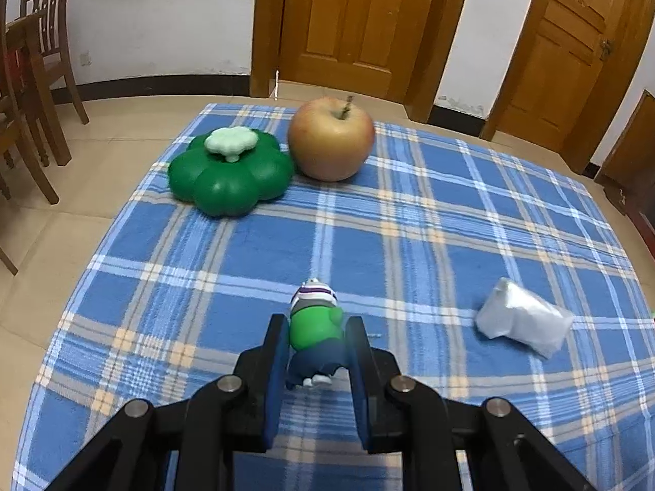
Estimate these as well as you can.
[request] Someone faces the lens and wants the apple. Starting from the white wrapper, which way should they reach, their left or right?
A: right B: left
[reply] A
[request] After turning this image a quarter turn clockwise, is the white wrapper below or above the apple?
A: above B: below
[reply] B
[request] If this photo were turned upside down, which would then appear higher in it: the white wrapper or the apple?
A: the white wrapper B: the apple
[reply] A
